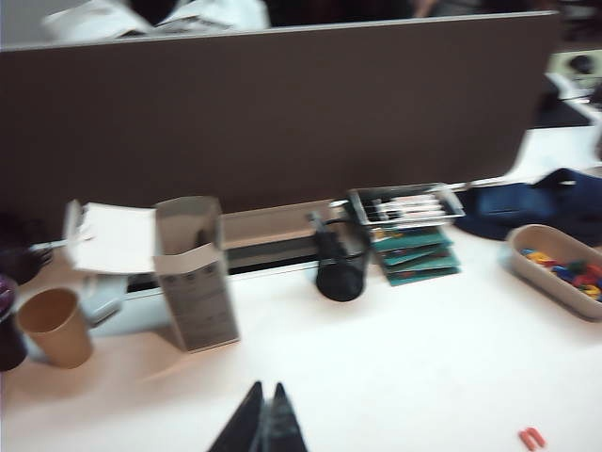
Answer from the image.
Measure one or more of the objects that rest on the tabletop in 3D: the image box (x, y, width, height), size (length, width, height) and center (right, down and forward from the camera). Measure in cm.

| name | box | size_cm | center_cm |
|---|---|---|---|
| cardboard box | [153, 197, 86, 154] | [11.7, 8.9, 19.1] | [-14.4, 7.0, 59.7] |
| brown paper cup | [17, 288, 75, 80] | [7.3, 6.8, 9.3] | [-32.3, 14.5, 58.7] |

